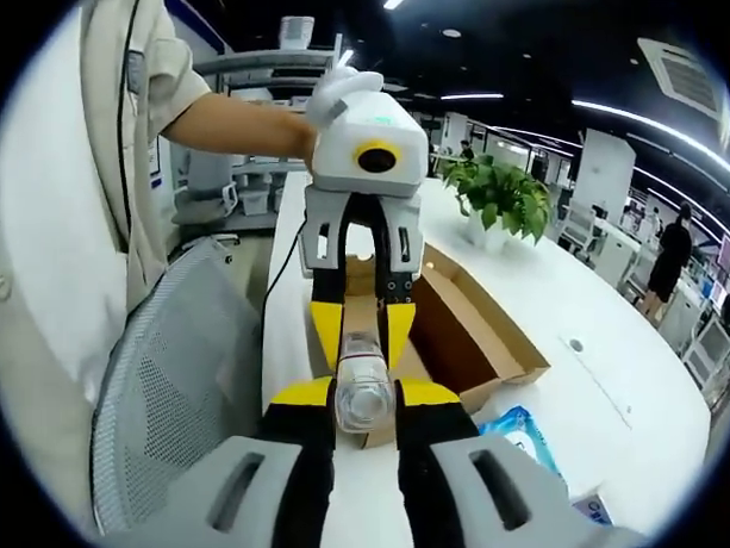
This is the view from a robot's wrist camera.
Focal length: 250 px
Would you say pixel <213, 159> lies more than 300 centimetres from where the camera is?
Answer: No
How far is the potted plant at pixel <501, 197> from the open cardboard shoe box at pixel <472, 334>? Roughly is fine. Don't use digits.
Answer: Fifty centimetres
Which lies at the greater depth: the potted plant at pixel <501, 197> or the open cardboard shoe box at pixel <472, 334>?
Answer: The potted plant
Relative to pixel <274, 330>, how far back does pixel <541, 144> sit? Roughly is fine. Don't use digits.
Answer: Four hundred four centimetres
